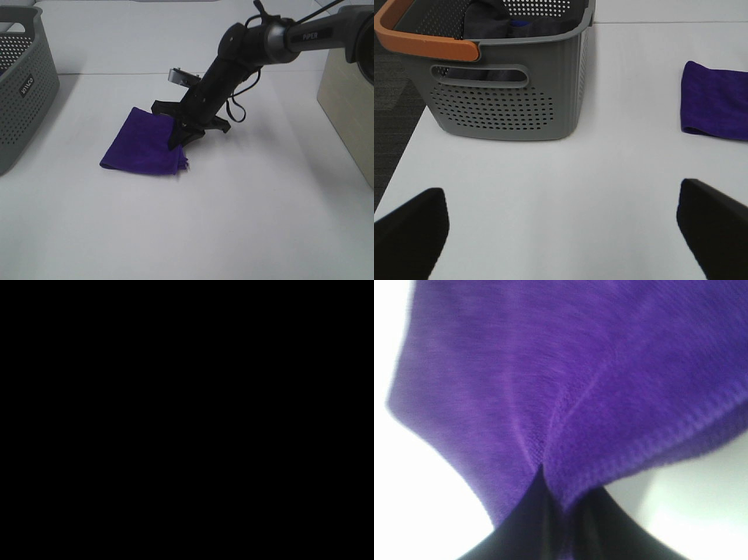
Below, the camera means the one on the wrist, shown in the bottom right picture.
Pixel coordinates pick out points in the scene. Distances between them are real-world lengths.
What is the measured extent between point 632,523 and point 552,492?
1.04 inches

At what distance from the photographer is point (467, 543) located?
220mm

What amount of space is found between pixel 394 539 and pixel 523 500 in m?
0.23

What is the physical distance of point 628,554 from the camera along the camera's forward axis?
6.4 centimetres

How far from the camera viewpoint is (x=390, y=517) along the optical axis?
10.27 inches

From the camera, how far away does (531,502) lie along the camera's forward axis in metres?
0.09

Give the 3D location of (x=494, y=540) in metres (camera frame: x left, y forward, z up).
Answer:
(0.015, 0.071, -0.027)

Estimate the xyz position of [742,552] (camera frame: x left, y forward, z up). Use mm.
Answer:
(-73, 129, -53)

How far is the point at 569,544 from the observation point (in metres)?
0.10

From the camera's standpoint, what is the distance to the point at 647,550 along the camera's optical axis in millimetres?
66

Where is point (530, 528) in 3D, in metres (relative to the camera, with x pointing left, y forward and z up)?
(0.007, 0.076, -0.026)

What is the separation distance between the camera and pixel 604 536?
72mm

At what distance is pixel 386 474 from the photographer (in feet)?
0.80

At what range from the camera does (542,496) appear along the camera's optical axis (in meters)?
0.09
